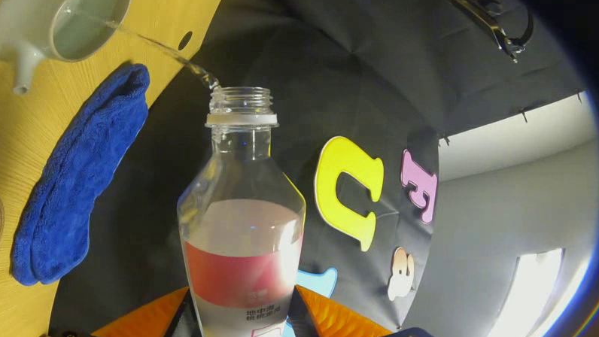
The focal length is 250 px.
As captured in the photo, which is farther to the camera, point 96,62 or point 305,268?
point 305,268

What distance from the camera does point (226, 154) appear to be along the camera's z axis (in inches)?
3.62

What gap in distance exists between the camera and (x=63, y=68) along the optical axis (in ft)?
0.385

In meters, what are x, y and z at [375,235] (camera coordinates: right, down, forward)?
(0.277, 0.257, 0.800)

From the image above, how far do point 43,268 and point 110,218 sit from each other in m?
0.238

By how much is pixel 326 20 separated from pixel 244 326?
3.130 ft

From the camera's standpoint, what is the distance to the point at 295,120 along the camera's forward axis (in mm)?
665

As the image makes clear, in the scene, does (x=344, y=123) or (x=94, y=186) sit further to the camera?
(x=344, y=123)

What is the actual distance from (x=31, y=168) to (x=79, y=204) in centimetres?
10.8

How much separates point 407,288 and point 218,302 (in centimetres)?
112.2

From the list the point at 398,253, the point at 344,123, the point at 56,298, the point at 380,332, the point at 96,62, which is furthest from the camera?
the point at 398,253

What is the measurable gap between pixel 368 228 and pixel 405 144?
0.458m

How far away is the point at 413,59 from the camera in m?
0.837

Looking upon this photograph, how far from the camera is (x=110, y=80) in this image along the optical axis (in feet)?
0.710

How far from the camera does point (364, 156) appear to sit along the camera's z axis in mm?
804

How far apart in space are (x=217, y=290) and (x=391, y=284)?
0.968 metres

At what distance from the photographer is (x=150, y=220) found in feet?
1.323

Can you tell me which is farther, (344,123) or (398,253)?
(398,253)

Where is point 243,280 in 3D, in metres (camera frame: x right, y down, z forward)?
(-0.020, 0.050, 0.083)

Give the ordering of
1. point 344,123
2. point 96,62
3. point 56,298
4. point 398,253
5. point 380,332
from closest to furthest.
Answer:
point 380,332, point 96,62, point 56,298, point 344,123, point 398,253

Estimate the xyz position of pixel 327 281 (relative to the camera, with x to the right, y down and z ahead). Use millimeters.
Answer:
(97, 354, 615)

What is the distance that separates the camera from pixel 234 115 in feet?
0.287

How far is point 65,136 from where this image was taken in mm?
167
